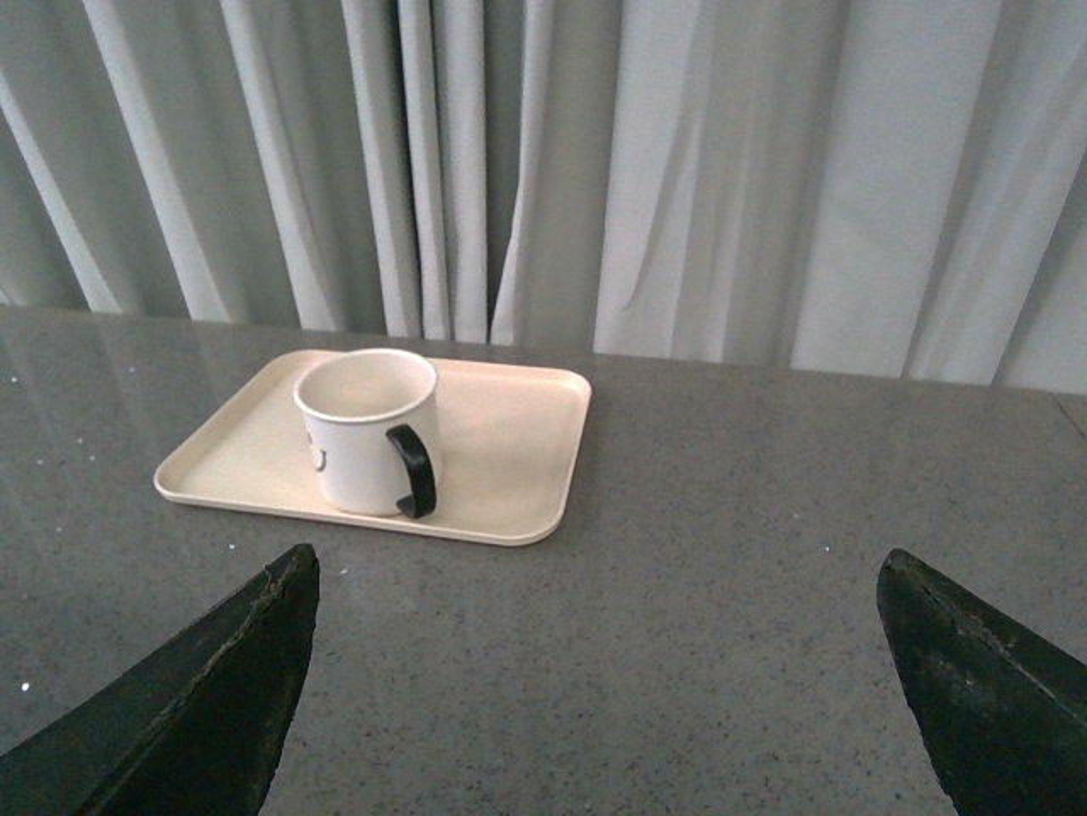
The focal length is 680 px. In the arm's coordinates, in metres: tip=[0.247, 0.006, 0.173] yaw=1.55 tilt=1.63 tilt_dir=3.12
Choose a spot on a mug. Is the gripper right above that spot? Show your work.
Mug: at (367, 441)
Spot straight below the gripper: below the image
Offset right in the image ~ -0.123 m
Offset up in the image ~ 0.294 m
Image right, in the arm's axes = (cos(yaw), sin(yaw)) = (cos(1.55), sin(1.55)) = (0.021, 1.000)
Image up, in the arm's axes = (-sin(yaw), cos(yaw)) = (-1.000, 0.021)
Move = offset right * image right + offset up * image up = -0.123 * (0.021, 1.000) + 0.294 * (-1.000, 0.021) = (-0.297, -0.117) m
New position = tip + move = (0.247, 0.006) + (-0.297, -0.117) = (-0.050, -0.111) m
Length of the move = sqrt((-0.297)**2 + (-0.117)**2) = 0.319 m
Lined up (within 0.02 m)? 0.319 >= 0.02, so no
